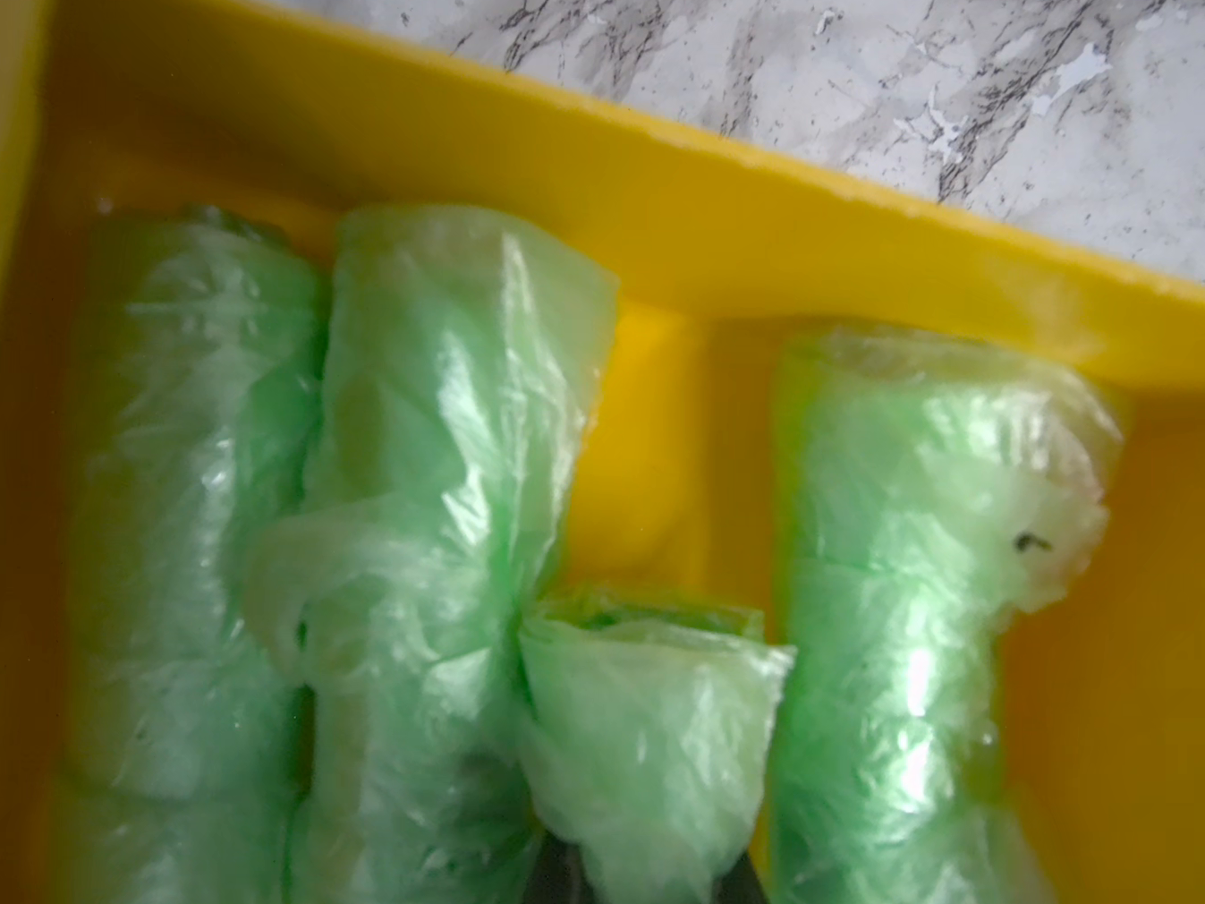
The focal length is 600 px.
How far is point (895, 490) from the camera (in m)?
0.105
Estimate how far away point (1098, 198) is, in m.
0.231
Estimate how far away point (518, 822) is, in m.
0.092
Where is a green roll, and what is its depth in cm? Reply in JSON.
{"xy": [678, 788], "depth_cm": 7.3}
